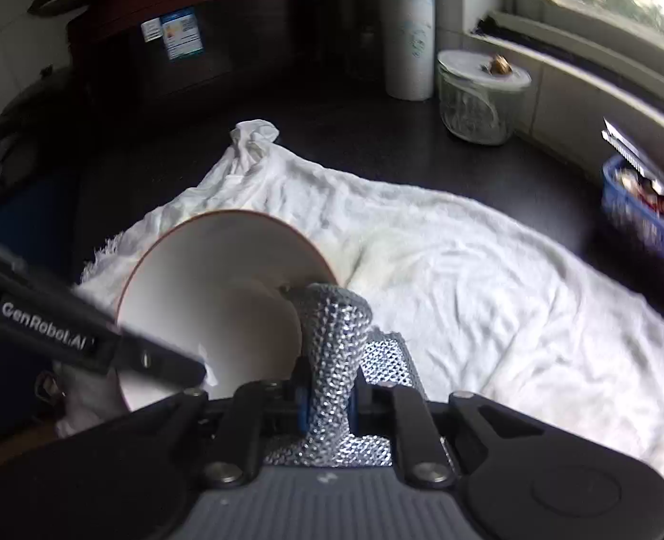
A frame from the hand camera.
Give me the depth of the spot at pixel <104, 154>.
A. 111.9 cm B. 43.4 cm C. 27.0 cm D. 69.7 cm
B
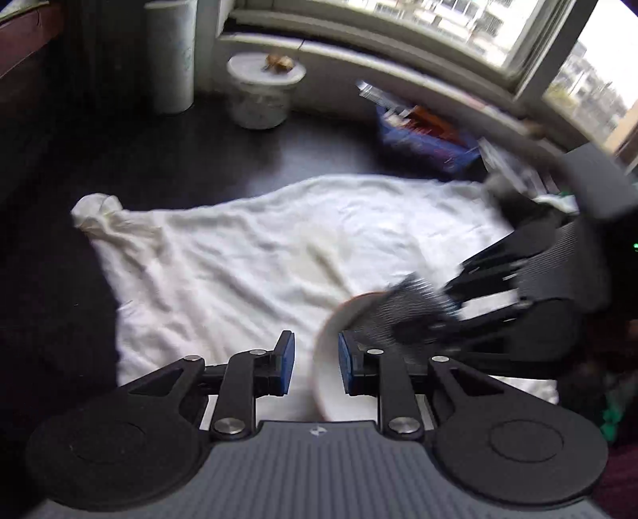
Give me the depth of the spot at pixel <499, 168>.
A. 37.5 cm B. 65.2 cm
A
